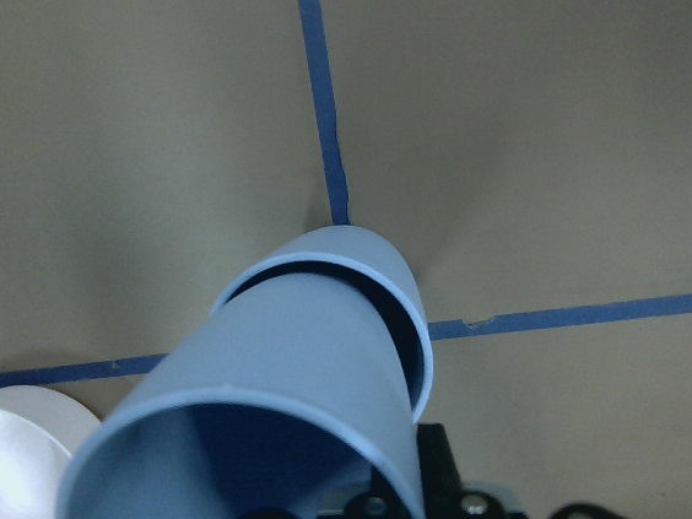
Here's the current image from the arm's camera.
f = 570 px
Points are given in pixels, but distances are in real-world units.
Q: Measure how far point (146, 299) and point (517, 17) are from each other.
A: 0.231 meters
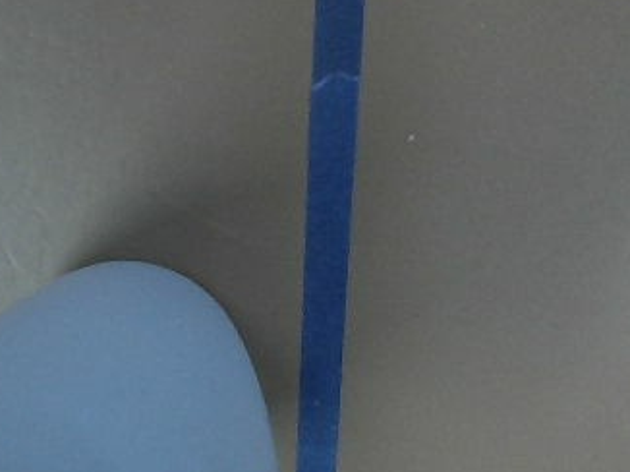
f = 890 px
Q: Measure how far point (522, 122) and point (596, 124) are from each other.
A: 0.015 meters
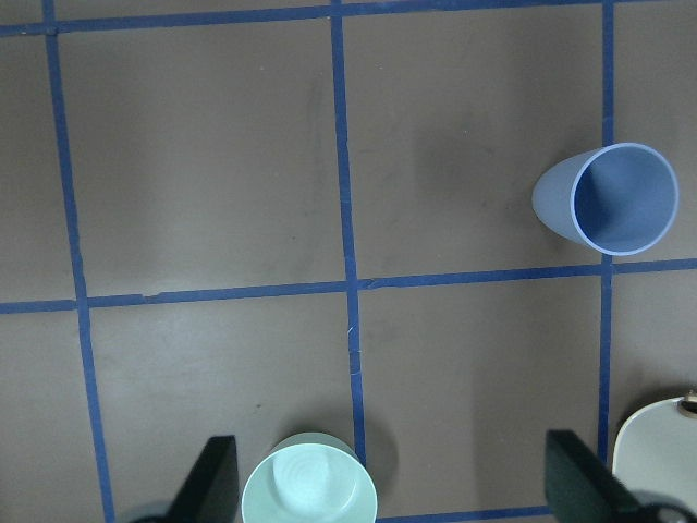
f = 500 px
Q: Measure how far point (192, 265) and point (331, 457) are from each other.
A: 0.222 meters
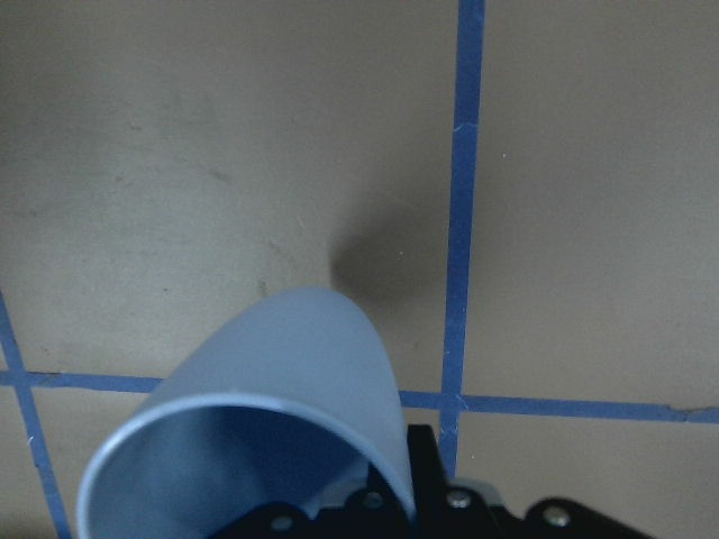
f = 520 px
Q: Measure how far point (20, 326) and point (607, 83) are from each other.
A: 0.304 meters
